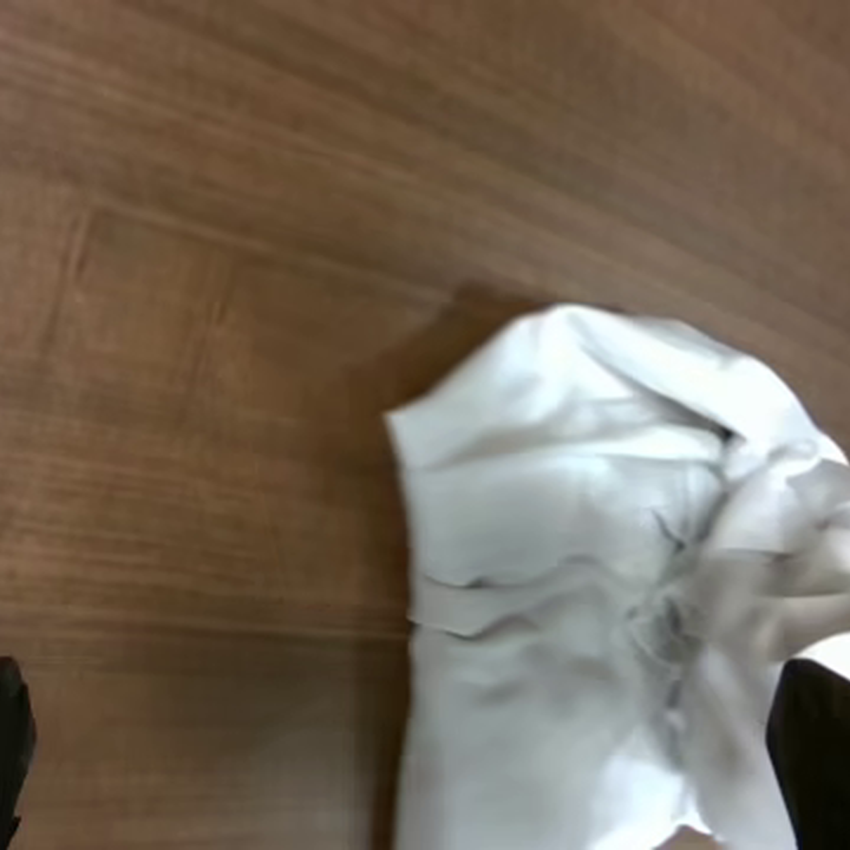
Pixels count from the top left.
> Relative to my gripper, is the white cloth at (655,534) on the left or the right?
right
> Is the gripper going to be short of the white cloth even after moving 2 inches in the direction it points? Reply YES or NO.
YES
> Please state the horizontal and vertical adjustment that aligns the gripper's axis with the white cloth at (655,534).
3.0 inches to the right, 2.5 inches down
